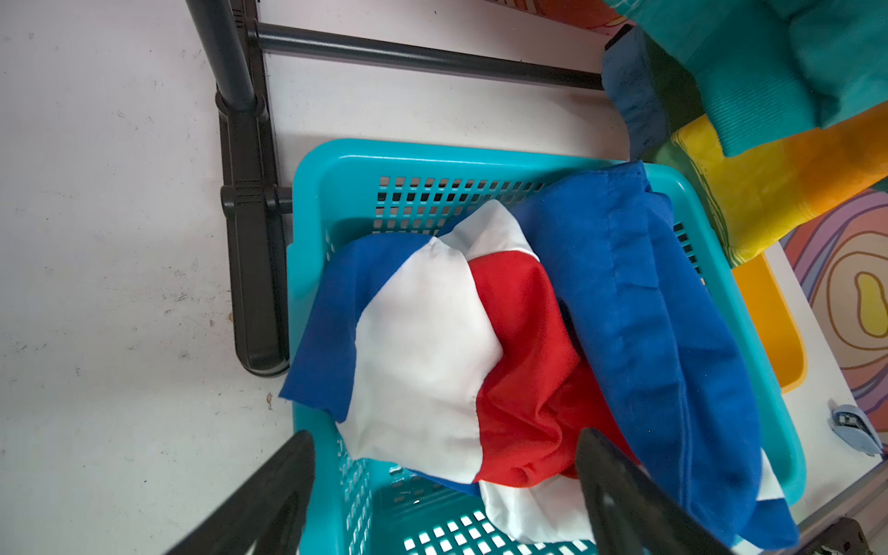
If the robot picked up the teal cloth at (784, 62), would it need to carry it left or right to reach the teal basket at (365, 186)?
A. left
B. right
A
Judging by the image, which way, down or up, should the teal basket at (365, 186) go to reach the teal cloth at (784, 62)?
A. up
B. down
A
